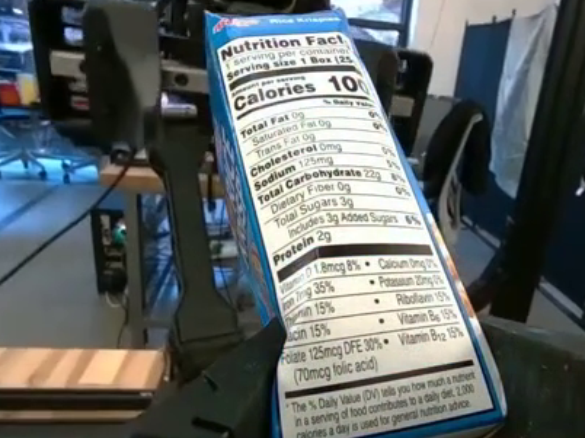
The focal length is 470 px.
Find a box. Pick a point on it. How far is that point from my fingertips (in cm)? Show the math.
Where the fingertips would meet: at (378, 337), depth ~ 11.0 cm
Box: at (345, 237), depth ~ 9.9 cm
Ahead = object depth - fingertip depth = 9.9 - 11.0 = -1.1 cm
Right of the fingertips ~ -0.8 cm
Down from the fingertips ~ -2.3 cm
Distance = sqrt(ahead**2 + right**2 + down**2) = sqrt((-1.1)**2 + (-0.8)**2 + (-2.3)**2) = 2.7 cm
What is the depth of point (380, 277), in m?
0.095
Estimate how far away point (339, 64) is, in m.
0.124
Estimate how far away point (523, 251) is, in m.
0.533
